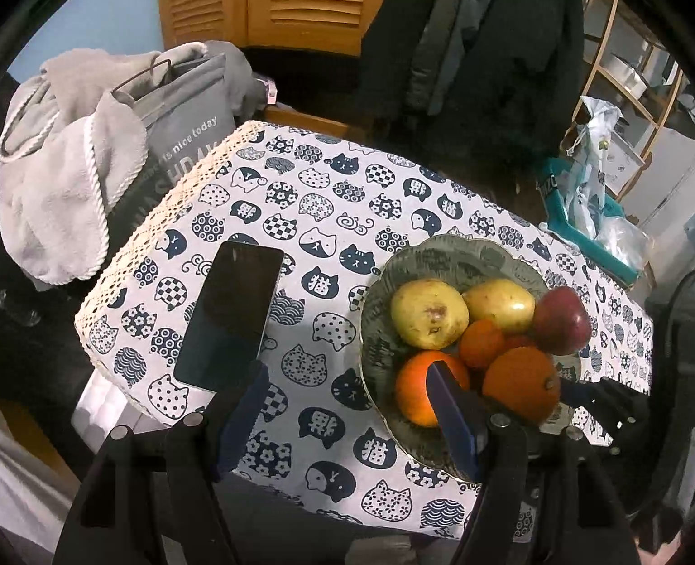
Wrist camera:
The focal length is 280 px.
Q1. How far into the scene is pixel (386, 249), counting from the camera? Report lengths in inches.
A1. 12.5in

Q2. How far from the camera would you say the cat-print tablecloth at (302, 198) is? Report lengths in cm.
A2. 33.2cm

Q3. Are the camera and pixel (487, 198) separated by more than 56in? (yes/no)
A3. no

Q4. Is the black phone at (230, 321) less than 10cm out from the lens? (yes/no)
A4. no

